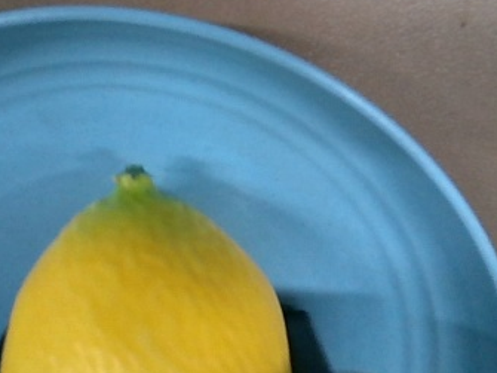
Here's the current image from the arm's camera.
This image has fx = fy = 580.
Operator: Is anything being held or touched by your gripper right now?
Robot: I can't tell for sure, because only a bit of something dark shows at the bottom beside the yellow fruit and its contact isn't clear.
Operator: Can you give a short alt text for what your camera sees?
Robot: Close-up of a yellow lemon with a greenish tip over a blue plate on a brown surface.
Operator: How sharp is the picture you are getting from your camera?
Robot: It is rather soft and slightly blurry, with little fine detail.
Operator: how far is the hand from the lemon seen at <146, 345> at the finger tips
(in inches)
Robot: 2.6
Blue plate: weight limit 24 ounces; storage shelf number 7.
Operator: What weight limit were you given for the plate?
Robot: The weight limit given for the plate is 24 ounces.
